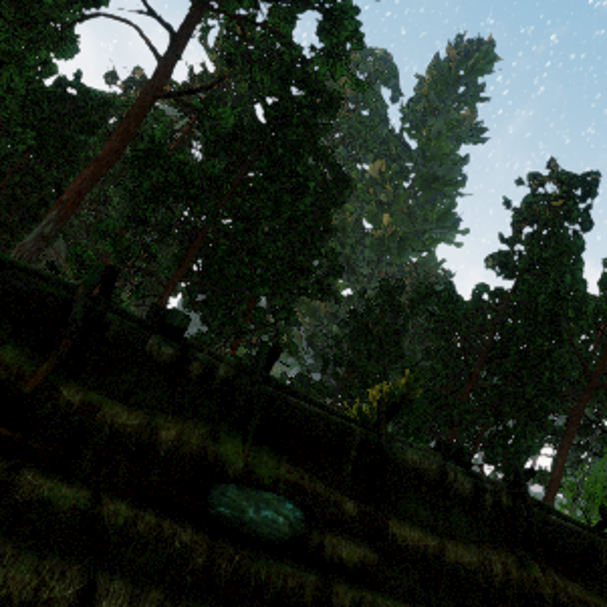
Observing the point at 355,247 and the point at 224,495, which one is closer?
the point at 224,495

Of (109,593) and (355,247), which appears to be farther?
(355,247)

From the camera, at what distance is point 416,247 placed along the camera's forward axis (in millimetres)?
79337

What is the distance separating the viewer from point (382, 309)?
49224 mm

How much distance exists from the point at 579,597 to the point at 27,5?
1857 inches

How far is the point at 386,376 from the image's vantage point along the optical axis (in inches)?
1891

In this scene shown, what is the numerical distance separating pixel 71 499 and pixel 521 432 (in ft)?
125

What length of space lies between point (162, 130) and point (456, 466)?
40.8 meters

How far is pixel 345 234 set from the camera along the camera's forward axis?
252 feet

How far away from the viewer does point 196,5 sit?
43392 millimetres

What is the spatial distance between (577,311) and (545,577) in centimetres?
4309

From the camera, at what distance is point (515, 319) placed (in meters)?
48.1

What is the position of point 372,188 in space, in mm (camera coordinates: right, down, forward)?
(8595, -13056, 77105)

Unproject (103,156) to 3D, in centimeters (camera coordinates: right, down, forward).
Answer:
(-1086, -808, 4099)

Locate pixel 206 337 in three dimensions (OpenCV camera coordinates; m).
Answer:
(-5.38, 2.26, 40.13)

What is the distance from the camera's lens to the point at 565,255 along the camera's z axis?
4633 cm

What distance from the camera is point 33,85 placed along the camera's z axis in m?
48.0

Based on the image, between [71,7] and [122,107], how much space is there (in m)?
8.85

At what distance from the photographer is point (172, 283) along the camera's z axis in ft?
125

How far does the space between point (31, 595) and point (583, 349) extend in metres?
51.5

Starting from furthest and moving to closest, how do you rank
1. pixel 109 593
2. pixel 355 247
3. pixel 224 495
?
pixel 355 247 → pixel 224 495 → pixel 109 593

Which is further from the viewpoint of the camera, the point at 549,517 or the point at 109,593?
the point at 549,517

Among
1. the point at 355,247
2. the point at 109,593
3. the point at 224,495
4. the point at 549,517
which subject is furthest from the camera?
the point at 355,247
